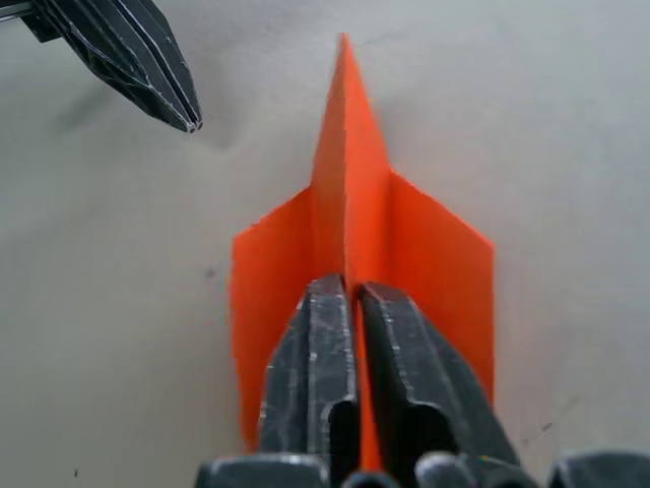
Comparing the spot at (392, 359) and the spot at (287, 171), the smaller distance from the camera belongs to the spot at (392, 359).
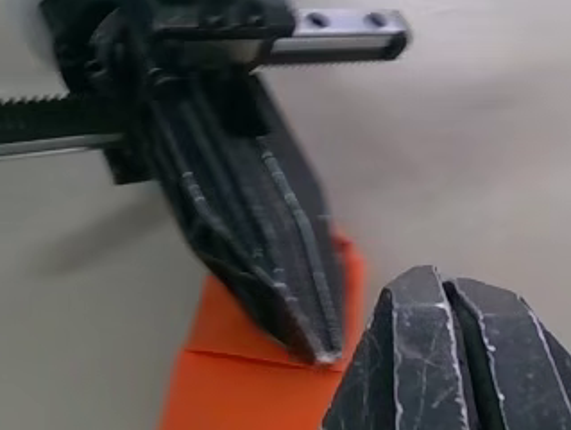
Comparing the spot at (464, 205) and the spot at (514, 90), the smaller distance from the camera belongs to the spot at (464, 205).
